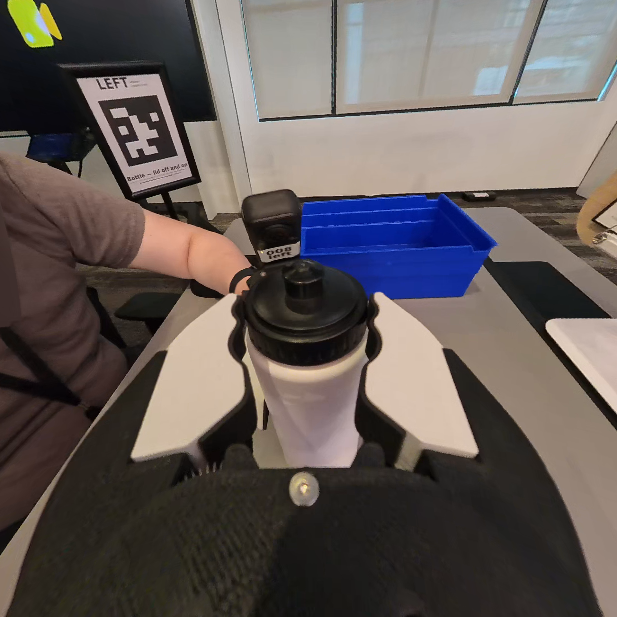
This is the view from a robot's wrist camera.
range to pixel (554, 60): 2.11 m.
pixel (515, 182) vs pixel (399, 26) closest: Pixel (399, 26).
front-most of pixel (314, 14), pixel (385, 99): Pixel (314, 14).
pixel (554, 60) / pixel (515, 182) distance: 0.91 m.
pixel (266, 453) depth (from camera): 0.27 m.
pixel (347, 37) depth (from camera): 2.10 m.
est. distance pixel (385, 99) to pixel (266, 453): 2.99 m.
